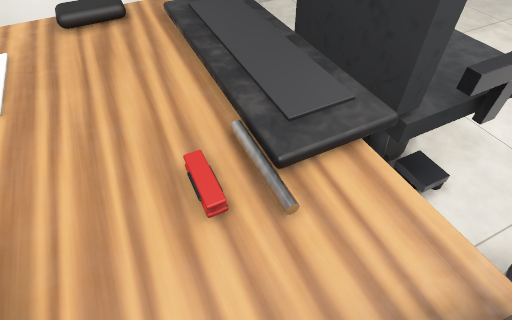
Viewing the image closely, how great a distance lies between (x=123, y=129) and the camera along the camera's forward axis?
1.612 feet

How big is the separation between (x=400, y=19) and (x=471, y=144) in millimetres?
1120

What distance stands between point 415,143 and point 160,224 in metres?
1.46

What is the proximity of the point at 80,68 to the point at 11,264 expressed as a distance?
40.7cm

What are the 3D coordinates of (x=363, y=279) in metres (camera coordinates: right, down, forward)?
(0.111, 0.123, 0.326)

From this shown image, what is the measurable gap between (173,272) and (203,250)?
0.125 feet

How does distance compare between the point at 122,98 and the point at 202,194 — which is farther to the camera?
the point at 122,98

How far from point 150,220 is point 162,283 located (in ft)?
0.27

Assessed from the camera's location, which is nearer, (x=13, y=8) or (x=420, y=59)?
(x=420, y=59)

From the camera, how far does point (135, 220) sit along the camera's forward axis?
0.38 metres

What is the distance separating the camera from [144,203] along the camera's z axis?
395mm

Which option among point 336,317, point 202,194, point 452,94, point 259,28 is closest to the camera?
point 336,317

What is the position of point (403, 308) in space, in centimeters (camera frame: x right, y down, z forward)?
(14.3, 14.4, 30.6)

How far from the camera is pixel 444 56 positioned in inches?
40.44

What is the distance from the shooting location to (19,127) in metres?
0.50

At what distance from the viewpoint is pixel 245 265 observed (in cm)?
33.8

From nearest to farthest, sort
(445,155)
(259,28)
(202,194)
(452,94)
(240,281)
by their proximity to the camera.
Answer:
(240,281), (202,194), (259,28), (452,94), (445,155)

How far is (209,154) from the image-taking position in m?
0.45

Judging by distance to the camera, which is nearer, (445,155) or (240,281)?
(240,281)

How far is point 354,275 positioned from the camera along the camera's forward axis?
32.9 cm

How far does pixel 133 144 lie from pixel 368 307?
0.37 metres

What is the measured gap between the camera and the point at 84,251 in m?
0.35

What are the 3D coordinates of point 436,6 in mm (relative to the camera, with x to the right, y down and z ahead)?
(344, -292, 600)
